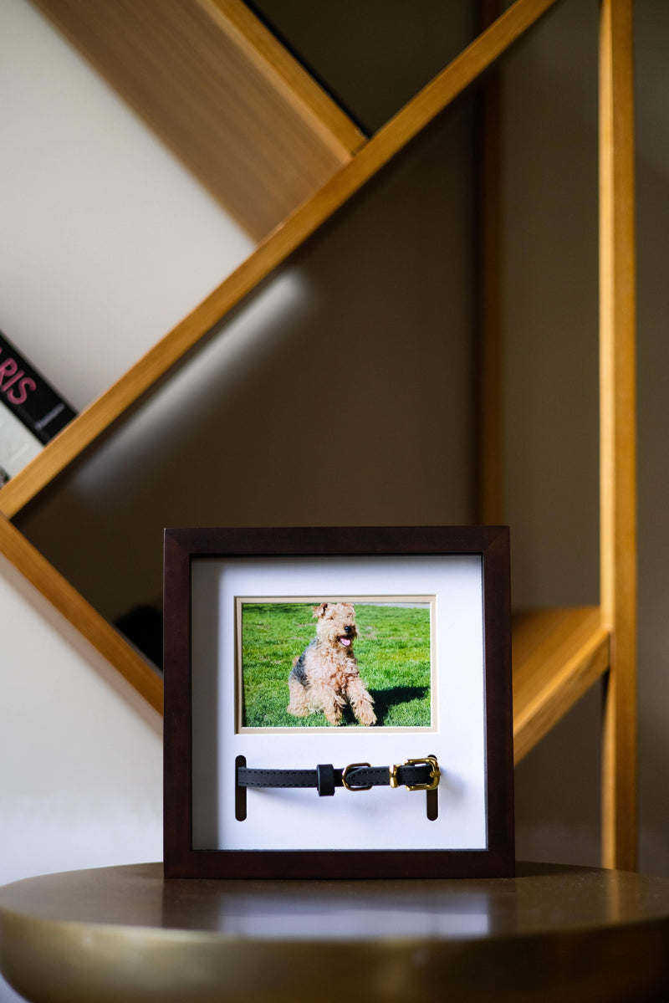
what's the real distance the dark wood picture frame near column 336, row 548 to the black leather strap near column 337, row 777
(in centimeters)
About 17.2 centimeters apart.
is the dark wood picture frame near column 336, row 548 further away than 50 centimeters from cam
yes
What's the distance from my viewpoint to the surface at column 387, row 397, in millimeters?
Maybe 1473 millimeters.
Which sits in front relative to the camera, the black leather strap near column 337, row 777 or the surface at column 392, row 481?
Pretty sure it's the black leather strap near column 337, row 777.
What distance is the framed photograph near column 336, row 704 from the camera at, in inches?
About 38.6 inches from the camera.
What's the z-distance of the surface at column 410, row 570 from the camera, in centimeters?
About 99.4 centimeters.
